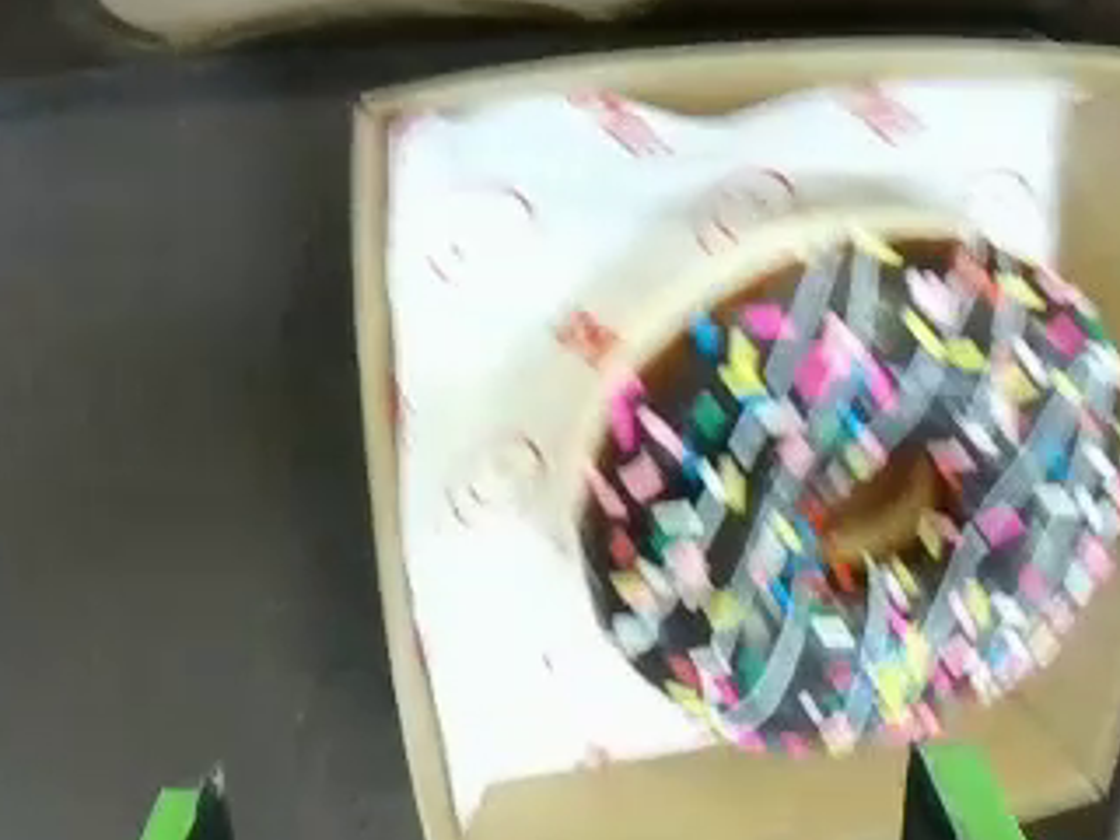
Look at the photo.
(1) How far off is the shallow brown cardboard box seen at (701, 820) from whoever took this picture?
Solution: 22.9cm.
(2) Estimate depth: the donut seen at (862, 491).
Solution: 18.9cm.
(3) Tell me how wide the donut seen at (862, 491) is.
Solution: 9.1cm.
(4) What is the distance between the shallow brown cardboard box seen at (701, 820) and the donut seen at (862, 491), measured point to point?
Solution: 8.0cm.
